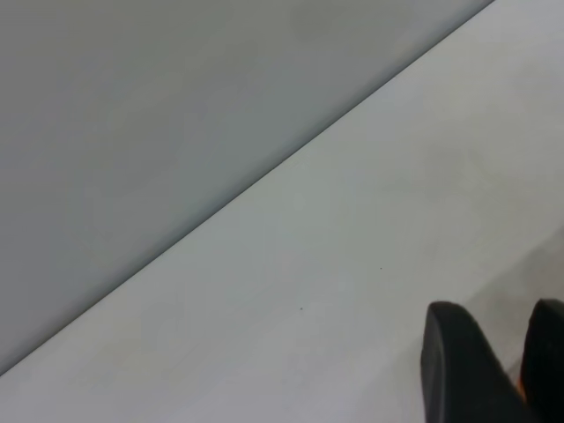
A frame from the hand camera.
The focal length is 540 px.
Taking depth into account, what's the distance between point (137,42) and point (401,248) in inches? The distance of point (137,42) from point (401,248) is about 10.2 inches.
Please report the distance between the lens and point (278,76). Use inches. From the look of it, point (278,76) is 18.7 inches from the camera.
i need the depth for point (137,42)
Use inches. Seen from the camera, point (137,42) lies at a depth of 14.5 inches.
